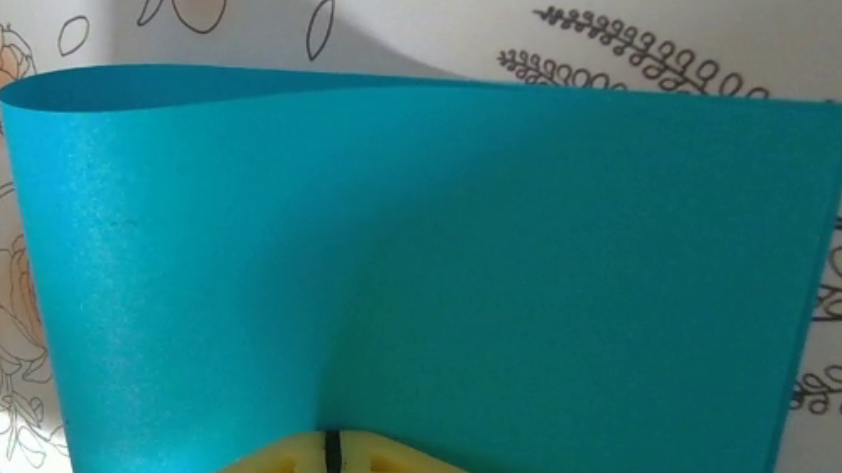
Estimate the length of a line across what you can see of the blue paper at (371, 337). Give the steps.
Real span ≈ 9.4 cm
Edge pixels: (44, 318), (797, 364)
Span in pixels = √((797 - 44)² + (364 - 318)²) = 754 px
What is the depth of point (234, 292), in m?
0.085
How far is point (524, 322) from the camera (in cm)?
7.2
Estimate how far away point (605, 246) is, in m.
0.065
